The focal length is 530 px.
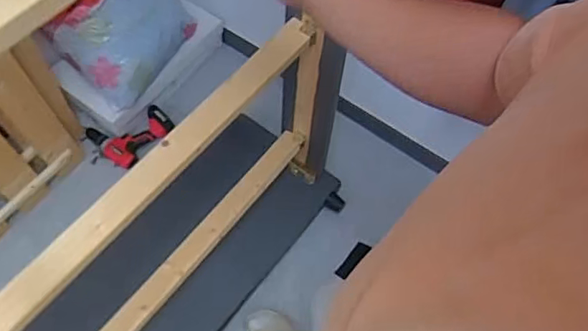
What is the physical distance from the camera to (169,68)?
158.0 cm

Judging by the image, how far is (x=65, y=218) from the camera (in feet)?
5.154

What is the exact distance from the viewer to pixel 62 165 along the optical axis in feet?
4.961

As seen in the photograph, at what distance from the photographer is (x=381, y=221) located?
151.8 cm

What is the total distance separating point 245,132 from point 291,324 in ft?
1.705

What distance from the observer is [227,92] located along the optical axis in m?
0.945

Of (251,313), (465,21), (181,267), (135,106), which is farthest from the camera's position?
(135,106)

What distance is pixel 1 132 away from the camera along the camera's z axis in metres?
1.365

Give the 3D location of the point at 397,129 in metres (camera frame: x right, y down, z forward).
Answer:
(0.307, -0.107, 1.580)

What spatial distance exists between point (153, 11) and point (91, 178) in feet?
1.725

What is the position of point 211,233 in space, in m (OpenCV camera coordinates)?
(-0.197, 0.164, 1.279)

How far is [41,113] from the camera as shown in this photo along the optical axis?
1430mm

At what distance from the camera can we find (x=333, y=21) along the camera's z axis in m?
0.509

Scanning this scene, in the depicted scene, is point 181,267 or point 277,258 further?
point 277,258

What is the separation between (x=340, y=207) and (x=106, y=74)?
2.457 feet

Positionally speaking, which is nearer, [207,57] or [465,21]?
[465,21]

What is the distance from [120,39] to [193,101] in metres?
0.301

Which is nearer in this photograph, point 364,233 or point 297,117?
point 297,117

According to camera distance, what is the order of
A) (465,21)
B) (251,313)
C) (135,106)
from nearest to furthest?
(465,21)
(251,313)
(135,106)

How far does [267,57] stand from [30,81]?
75.4 centimetres

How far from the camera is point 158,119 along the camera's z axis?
1625mm

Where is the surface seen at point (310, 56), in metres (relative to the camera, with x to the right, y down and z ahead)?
(0.035, -0.228, 1.121)

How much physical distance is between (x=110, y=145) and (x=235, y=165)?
43.2 centimetres
